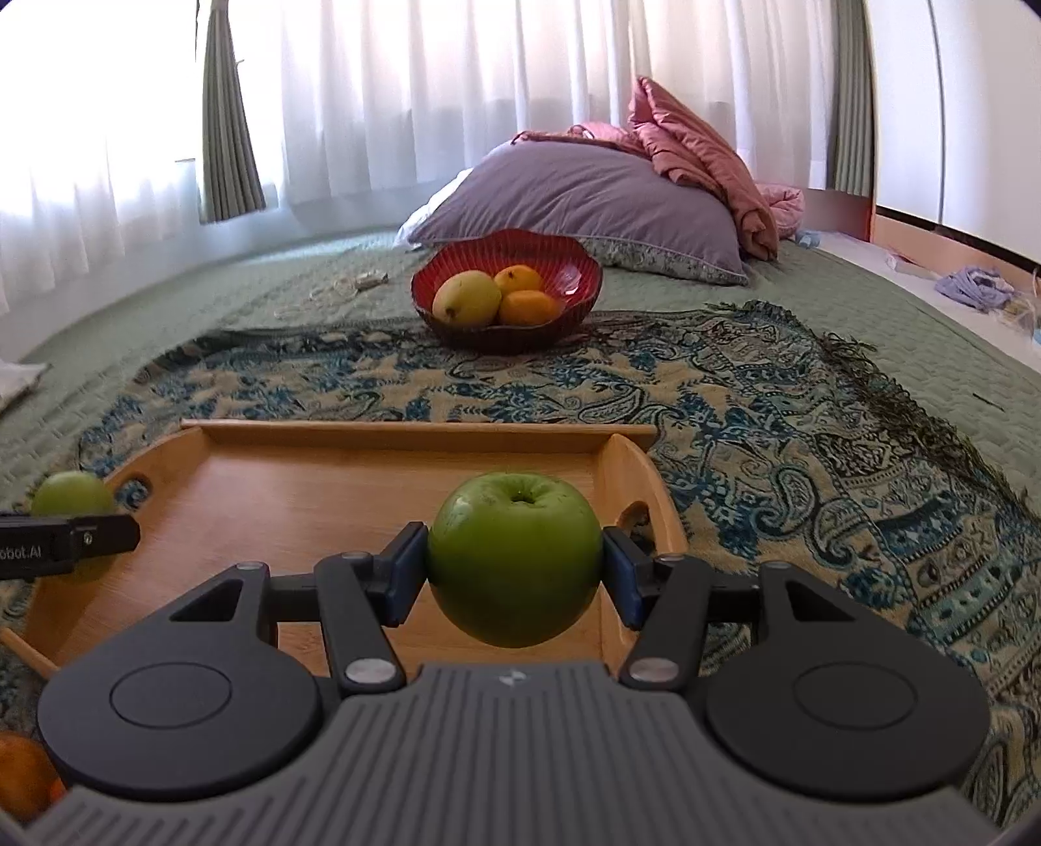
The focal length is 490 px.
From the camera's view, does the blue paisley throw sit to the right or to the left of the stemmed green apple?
right
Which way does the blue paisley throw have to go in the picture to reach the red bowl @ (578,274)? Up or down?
up
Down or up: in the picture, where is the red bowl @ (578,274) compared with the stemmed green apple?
up
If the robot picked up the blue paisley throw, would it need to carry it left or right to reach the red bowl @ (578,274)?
left
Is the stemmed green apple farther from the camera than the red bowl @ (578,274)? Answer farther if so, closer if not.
closer
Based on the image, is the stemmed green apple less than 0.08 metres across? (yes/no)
yes
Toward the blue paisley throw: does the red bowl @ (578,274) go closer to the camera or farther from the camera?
closer
